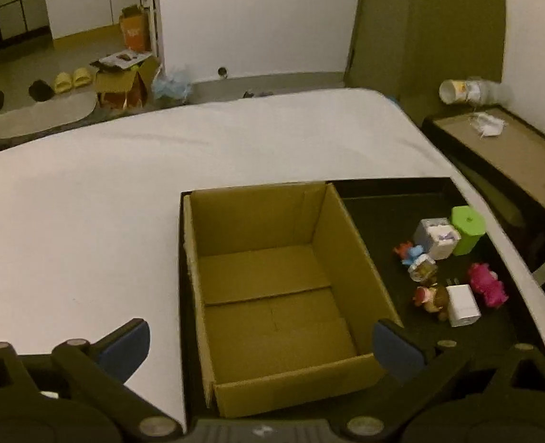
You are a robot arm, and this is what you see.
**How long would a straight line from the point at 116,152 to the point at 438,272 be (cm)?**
About 53.4 cm.

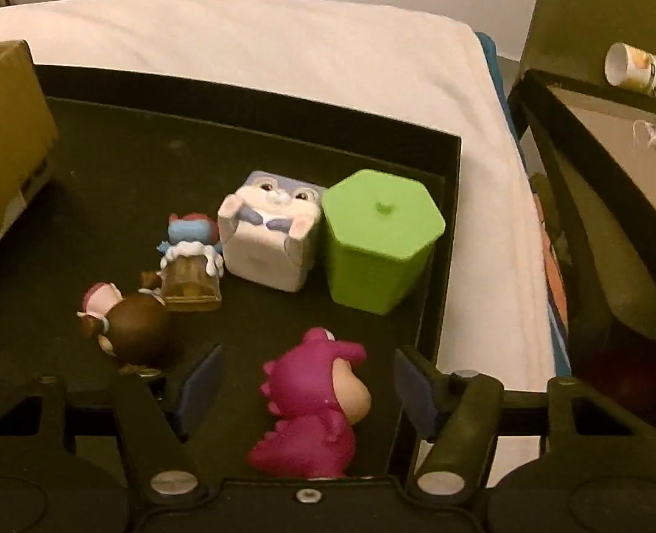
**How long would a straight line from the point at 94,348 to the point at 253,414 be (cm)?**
About 8.5 cm.

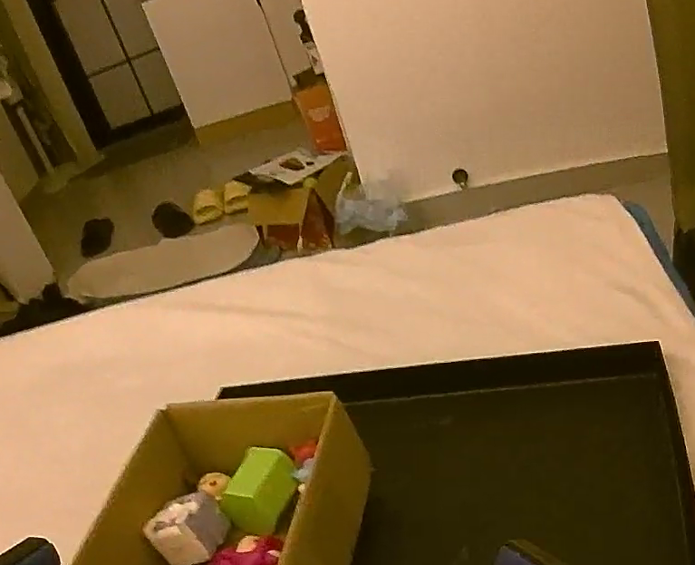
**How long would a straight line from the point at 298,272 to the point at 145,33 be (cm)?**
About 277.4 cm.

